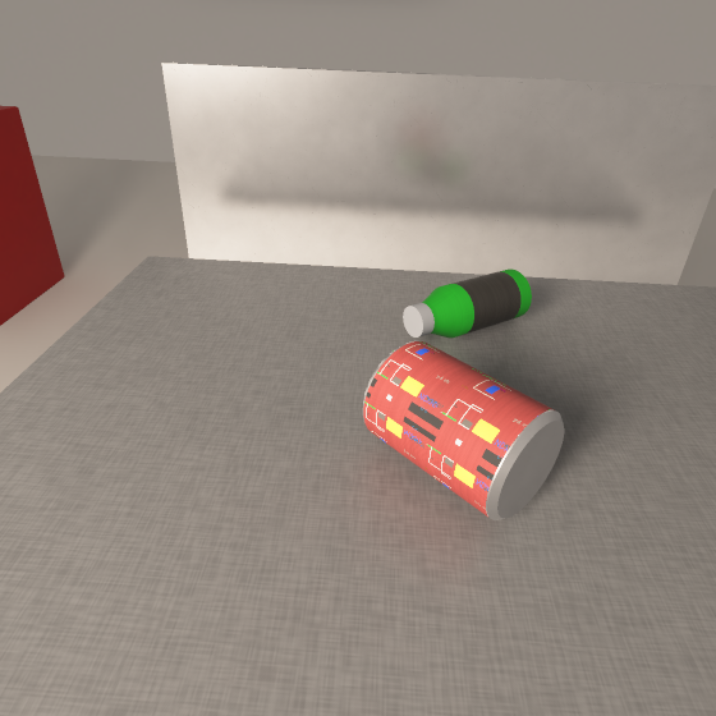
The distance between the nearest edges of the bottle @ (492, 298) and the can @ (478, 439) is 8.7 cm.
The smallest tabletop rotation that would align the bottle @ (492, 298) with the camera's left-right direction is 32 deg.
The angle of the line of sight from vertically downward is 58 deg.
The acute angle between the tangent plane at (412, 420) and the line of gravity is 23 deg.
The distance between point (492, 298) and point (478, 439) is 23.8 cm.
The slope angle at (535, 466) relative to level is 90 deg.
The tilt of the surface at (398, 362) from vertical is 64 deg.
